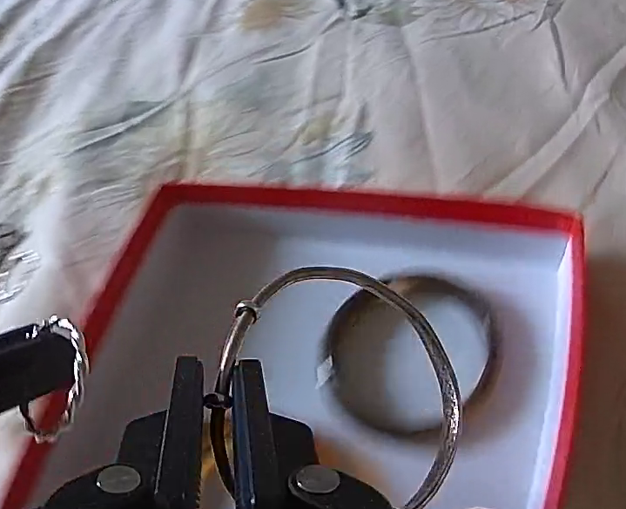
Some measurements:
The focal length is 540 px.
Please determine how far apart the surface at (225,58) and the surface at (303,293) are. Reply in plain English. approx 24 cm
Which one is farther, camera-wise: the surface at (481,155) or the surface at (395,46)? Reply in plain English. The surface at (395,46).
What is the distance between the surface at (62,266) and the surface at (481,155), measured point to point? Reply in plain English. Approximately 25 cm.
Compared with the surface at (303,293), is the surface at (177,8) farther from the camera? yes
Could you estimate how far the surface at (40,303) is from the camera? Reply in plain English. It's 29 cm away.
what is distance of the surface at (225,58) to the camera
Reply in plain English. The surface at (225,58) sits about 41 cm away.
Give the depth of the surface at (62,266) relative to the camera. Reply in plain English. Depth: 30 cm.
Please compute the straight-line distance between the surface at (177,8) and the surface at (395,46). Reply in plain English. approx 27 cm
